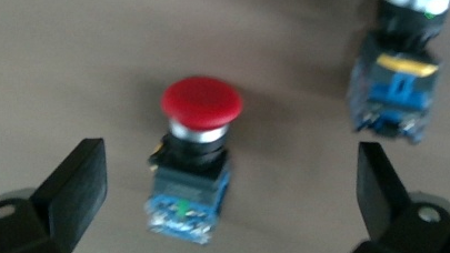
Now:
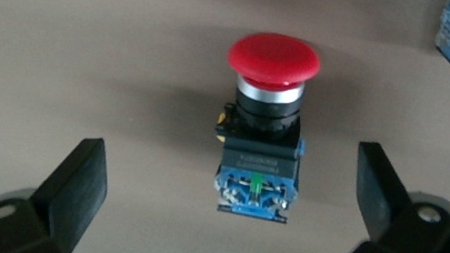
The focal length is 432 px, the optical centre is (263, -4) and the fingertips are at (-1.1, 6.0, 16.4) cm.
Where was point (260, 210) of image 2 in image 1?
[184, 232]
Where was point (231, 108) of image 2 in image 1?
[166, 140]
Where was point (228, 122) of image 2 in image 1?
[161, 153]
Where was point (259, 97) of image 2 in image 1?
[186, 136]
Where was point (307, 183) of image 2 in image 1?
[228, 207]
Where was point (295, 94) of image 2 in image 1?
[217, 134]
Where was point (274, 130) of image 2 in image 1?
[197, 165]
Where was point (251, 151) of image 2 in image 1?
[178, 181]
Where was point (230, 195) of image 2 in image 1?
[159, 218]
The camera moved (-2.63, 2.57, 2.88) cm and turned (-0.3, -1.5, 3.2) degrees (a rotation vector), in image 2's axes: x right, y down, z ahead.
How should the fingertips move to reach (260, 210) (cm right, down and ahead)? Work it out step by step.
Same point in image 1: (184, 232)
Lens distortion: small
Corrected for the turn = (184, 232) rotated by (0.3, 1.5, -3.2) degrees = (209, 232)
Shift in x = 209 − 260 = -51 px
Pixels from centre = 209 − 263 = -54 px
Depth = (focal length × move right − pixels from centre × move ahead) / shift = (432 × (-2.63) − (-54) × 2.88) / (-51) = (-1136.16 − (-155.52)) / (-51) = -980.64 / (-51) = 19.2 cm
Right of the camera ≈ -0.2 cm
Down from the camera ≈ 9.6 cm
Offset = (right, down, depth) − fingertips = (-0.2, 9.6, 19.2) − (-1.1, 6.0, 16.4) = (0.9, 3.6, 2.8) cm
If I closed now, would that point be between the fingertips? no
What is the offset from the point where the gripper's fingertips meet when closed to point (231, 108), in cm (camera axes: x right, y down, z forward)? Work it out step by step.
Same point in image 1: (166, 140)
Lens distortion: small
Corrected for the turn = (166, 140) rotated by (0.3, 1.5, -3.2) degrees = (186, 142)
Shift in x = 186 − 231 = -45 px
Pixels from centre = 186 − 263 = -77 px
Depth = (focal length × move right − pixels from centre × move ahead) / shift = (432 × (-2.63) − (-77) × 2.88) / (-45) = (-1136.16 − (-221.76)) / (-45) = -914.4 / (-45) = 20.3 cm
Right of the camera = (x − centre x) × depth / focal length = (231 − 263) × 20.3 / 432 = -1.5 cm
Down from the camera = (y − centre y) × depth / focal length = (108 − (-4)) × 20.3 / 432 = 5.3 cm
Offset = (right, down, depth) − fingertips = (-1.5, 5.3, 20.3) − (-1.1, 6.0, 16.4) = (-0.4, -0.7, 3.9) cm
If I closed now, would that point be between the fingertips? no
